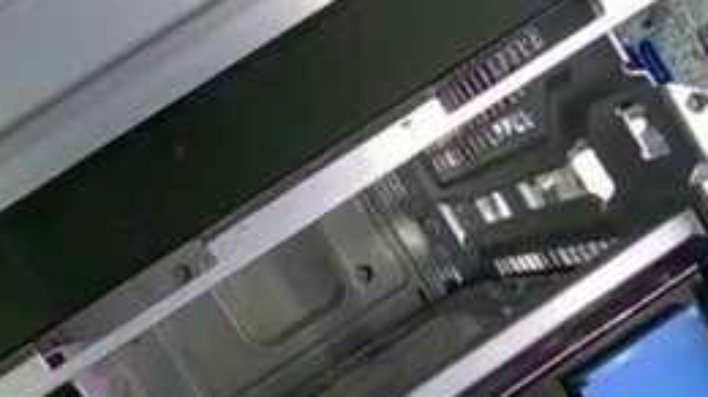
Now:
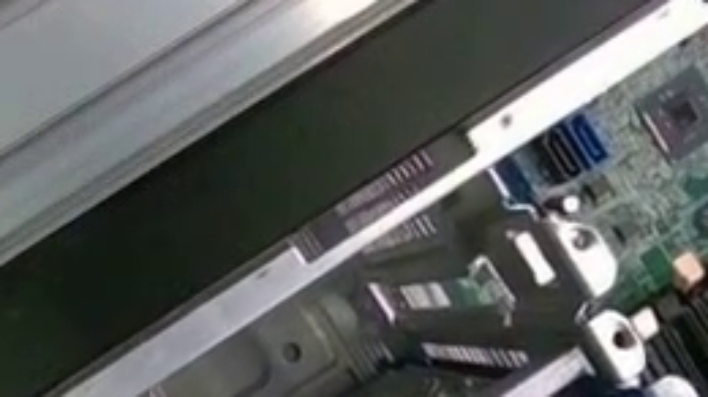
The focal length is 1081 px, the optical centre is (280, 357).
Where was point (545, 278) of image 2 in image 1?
[653, 151]
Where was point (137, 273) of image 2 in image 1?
[292, 116]
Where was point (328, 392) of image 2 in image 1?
[399, 313]
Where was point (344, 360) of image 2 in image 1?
[414, 281]
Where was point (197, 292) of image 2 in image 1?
[348, 135]
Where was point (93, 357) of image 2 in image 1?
[251, 195]
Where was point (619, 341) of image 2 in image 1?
out of view
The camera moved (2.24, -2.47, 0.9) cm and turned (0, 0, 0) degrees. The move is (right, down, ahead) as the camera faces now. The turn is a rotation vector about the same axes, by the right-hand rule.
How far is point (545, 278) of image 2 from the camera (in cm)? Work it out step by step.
Match in image 1: (653, 151)
Lens distortion: small
With the camera's turn undone = (653, 151) rotated by (0, 0, 0) degrees = (653, 151)
Disparity in y = 151 − 278 = -127 px
Pixels from centre = 151 − 357 = -206 px
Depth = (focal length × move down − pixels from centre × move ahead) ÷ disparity = (1081 × (-2.47) − (-206) × 0.9) ÷ (-127) = (-2670.07 − (-185.4)) ÷ (-127) = -2484.67 ÷ (-127) = 19.6 cm
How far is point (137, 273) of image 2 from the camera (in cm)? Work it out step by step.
Match in image 1: (292, 116)
Lens distortion: small
With the camera's turn undone = (292, 116) rotated by (0, 0, 0) degrees = (292, 116)
Disparity in y = 116 − 273 = -157 px
Pixels from centre = 116 − 357 = -241 px
Depth = (focal length × move down − pixels from centre × move ahead) ÷ disparity = (1081 × (-2.47) − (-241) × 0.9) ÷ (-157) = (-2670.07 − (-216.9)) ÷ (-157) = -2453.17 ÷ (-157) = 15.6 cm
